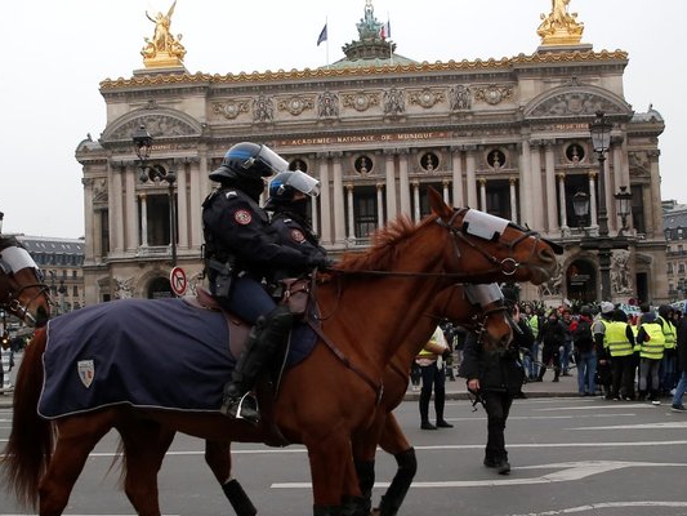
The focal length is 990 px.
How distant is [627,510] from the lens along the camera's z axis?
8.04 m

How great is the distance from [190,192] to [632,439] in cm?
5600

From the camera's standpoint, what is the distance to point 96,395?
5.91 meters

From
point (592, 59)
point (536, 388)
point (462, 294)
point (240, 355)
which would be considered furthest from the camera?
point (592, 59)

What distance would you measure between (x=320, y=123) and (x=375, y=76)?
488cm

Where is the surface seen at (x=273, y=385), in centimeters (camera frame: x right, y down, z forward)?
(-41, 74, 576)

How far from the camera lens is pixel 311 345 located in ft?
18.9

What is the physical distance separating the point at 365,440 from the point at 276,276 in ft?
4.87

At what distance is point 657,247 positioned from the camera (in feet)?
220

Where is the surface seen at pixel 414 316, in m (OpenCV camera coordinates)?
(0.43, 0.36, 6.12)

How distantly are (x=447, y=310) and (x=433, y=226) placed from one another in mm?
1128

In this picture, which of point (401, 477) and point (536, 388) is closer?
point (401, 477)

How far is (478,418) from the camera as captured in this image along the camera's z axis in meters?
16.9

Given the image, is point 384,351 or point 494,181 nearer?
point 384,351

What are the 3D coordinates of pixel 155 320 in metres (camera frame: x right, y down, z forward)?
(-1.15, 0.38, 5.98)

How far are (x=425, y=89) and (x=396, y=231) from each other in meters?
62.5

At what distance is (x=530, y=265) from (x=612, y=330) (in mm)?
13804

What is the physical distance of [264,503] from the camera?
28.7 feet

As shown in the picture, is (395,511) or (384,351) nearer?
(384,351)

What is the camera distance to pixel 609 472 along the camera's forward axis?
10.0 m

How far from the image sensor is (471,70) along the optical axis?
67.1 m

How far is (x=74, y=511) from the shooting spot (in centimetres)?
852

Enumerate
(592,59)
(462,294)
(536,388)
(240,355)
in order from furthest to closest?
1. (592,59)
2. (536,388)
3. (462,294)
4. (240,355)
